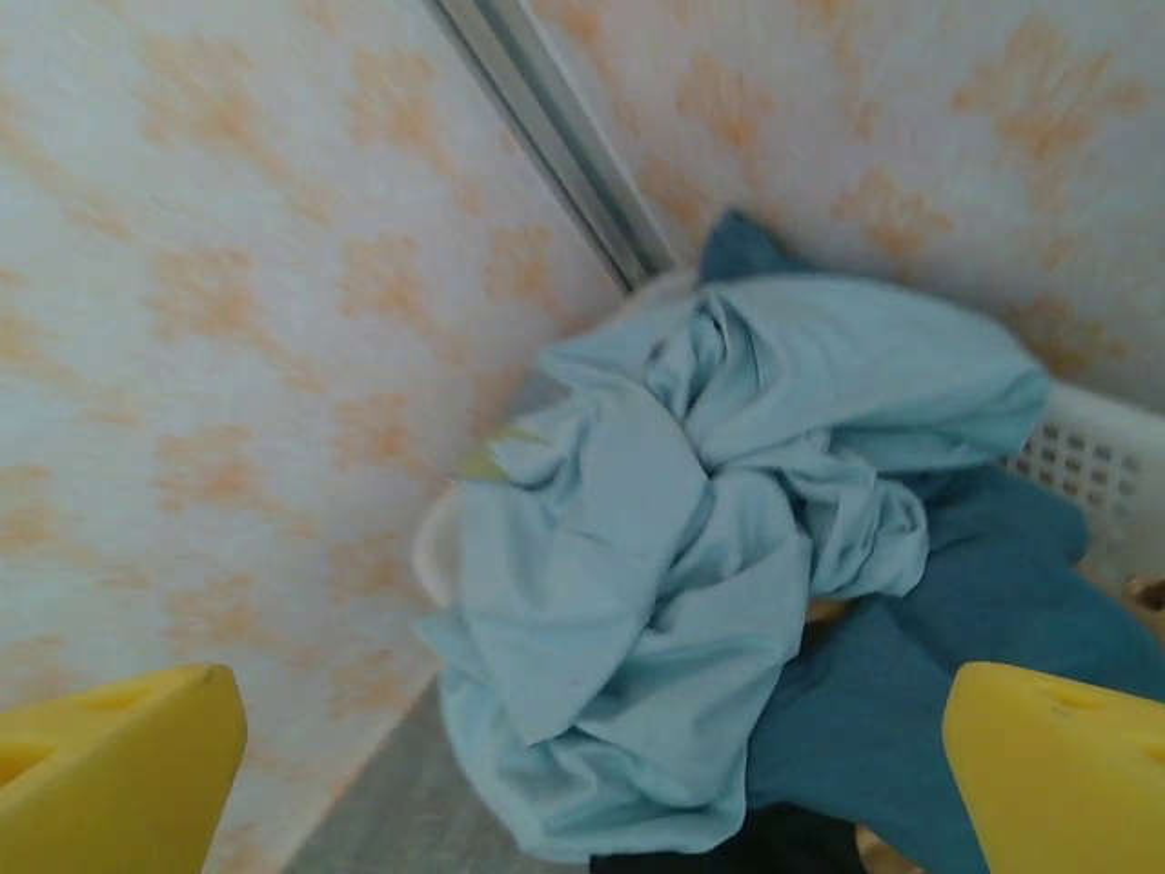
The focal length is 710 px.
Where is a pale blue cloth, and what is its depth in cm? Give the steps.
Location: (698, 490)
Endpoints: (484, 800), (869, 283)
Size in pixels = √((869 - 484)² + (800 - 283)²) = 645 px
True size ≈ 28.1 cm
Depth = focal length · true size / size in pixels = 710 · 28.1 / 645 = 30.9 cm
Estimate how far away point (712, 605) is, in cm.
26.2
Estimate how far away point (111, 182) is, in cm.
31.8
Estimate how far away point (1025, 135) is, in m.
0.25
